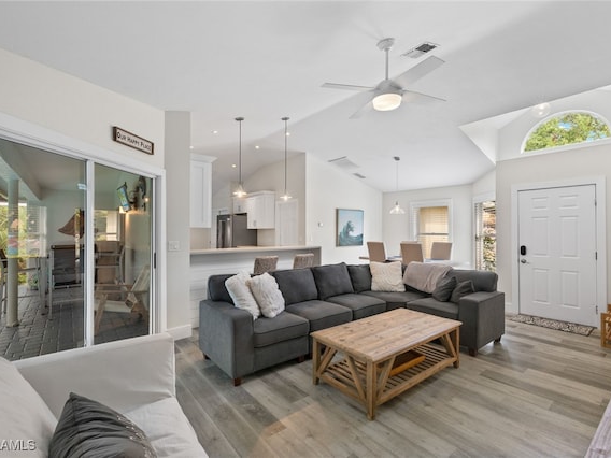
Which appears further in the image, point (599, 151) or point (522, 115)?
point (522, 115)

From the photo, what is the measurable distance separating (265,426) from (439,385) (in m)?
1.50

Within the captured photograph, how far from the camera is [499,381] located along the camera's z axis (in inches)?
106

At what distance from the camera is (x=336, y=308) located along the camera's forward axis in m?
3.46

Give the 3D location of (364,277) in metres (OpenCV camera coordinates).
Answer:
(0.84, 0.70, 4.43)

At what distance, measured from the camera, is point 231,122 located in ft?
15.0

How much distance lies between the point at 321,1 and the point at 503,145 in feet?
13.9

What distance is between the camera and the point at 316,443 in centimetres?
192

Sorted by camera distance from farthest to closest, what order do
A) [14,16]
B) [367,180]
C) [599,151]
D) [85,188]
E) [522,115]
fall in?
[367,180]
[522,115]
[599,151]
[85,188]
[14,16]

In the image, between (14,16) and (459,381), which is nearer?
(14,16)

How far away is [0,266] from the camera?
7.14 feet

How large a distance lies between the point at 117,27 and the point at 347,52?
72.3 inches

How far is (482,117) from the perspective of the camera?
4481mm

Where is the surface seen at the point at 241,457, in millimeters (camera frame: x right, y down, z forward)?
(-375, 1340, 1809)

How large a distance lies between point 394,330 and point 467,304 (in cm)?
115

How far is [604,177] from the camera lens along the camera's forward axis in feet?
13.3

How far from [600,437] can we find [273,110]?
4218mm

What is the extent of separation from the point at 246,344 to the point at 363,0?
2819mm

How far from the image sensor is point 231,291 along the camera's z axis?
2.98 meters

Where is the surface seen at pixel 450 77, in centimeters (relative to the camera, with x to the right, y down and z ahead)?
(169, -176, 360)

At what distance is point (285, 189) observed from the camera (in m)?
7.26

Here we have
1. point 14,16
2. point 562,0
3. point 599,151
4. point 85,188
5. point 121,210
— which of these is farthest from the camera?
point 599,151

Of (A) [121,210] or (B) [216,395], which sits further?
(A) [121,210]
